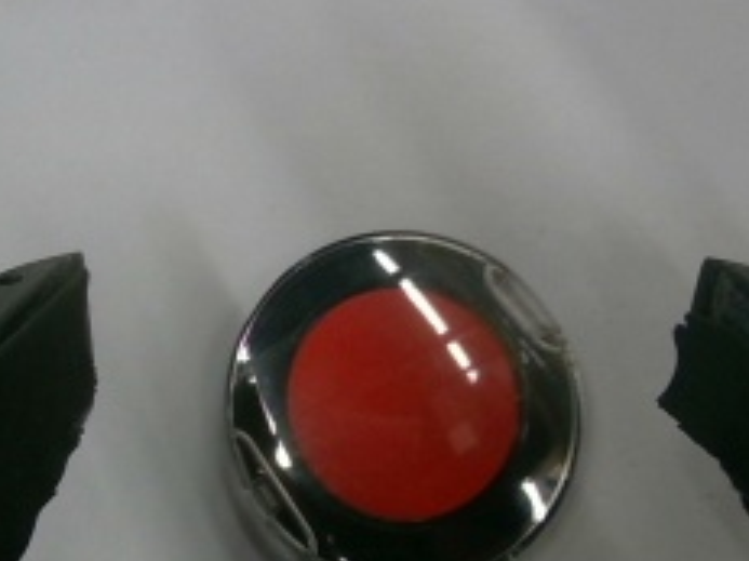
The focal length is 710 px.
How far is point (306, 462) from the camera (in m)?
0.12
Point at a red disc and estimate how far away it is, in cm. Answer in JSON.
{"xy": [403, 393], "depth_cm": 12.2}
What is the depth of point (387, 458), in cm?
11.9
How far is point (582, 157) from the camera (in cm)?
14.7
